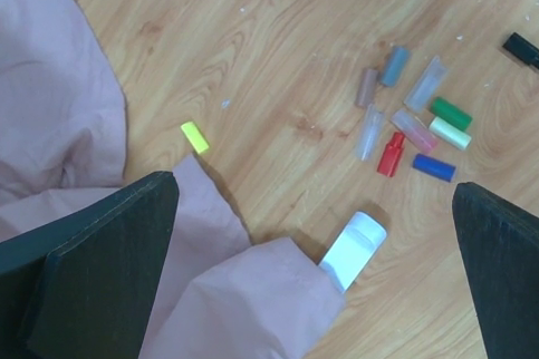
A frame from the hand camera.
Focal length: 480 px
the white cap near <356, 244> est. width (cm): 2.9
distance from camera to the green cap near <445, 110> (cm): 35.5
